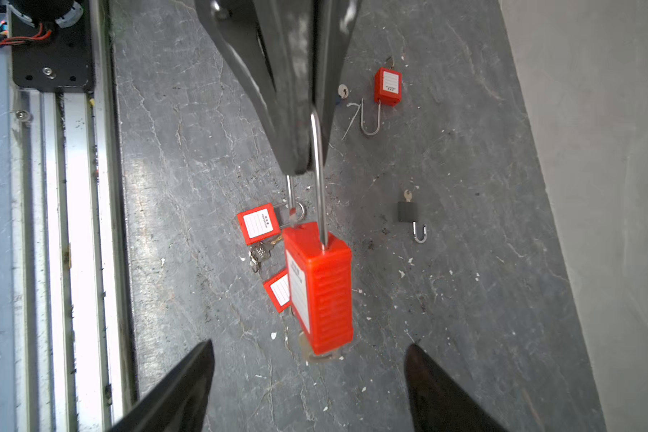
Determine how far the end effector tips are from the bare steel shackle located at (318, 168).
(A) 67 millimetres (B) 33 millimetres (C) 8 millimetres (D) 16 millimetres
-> (A)
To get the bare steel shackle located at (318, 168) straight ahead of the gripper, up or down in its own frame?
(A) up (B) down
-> (A)
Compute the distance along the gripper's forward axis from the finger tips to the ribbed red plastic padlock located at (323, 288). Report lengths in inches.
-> 0.6 inches
